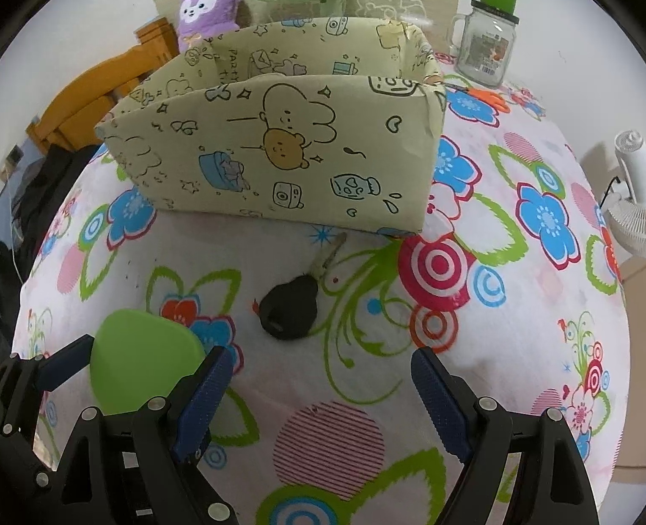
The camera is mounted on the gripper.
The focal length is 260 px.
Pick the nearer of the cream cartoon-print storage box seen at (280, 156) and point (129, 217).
The cream cartoon-print storage box seen at (280, 156)
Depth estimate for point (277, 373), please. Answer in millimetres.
129 millimetres
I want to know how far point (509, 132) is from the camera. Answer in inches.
8.5 inches
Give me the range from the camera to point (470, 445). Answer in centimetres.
5.3 centimetres
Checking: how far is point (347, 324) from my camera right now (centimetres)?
13.9 centimetres
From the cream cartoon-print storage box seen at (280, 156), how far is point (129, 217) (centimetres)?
18.1 centimetres
